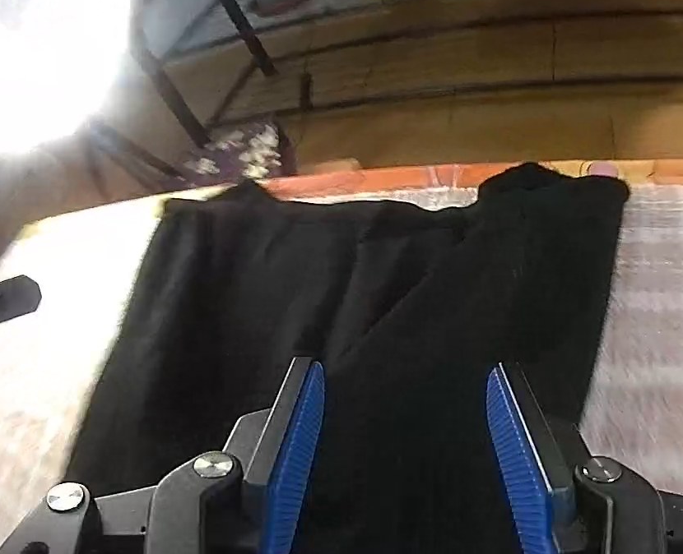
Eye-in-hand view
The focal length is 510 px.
Q1. How far off is pixel column 640, row 341 from whoever took this picture, in cm? Roughly is fine. Leave out the unit.
A1. 20

Q2. How far off is pixel column 476, row 70 from whoever took this picture, in cm? Roughly is fine. Leave out the unit.
A2. 83

Q3. How far off is pixel column 554, row 24 from whoever took this picture, in cm? Roughly is fine. Leave out the unit.
A3. 84

Q4. How far off is pixel column 37, row 489 from whoever took this picture, in cm? Roughly is fine. Leave out the unit.
A4. 29

Q5. How far off is pixel column 274, row 6 from whoever took this picture, in cm? Roughly is fine. Leave out the unit.
A5. 83

Q6. How far off is pixel column 573, row 88 from whoever took this picture, in cm? Roughly is fine. Leave out the unit.
A6. 72

Q7. Tell me the distance between the camera and pixel column 597, row 210. (in cm) Roughly is fine. Leave out the unit.
A7. 22

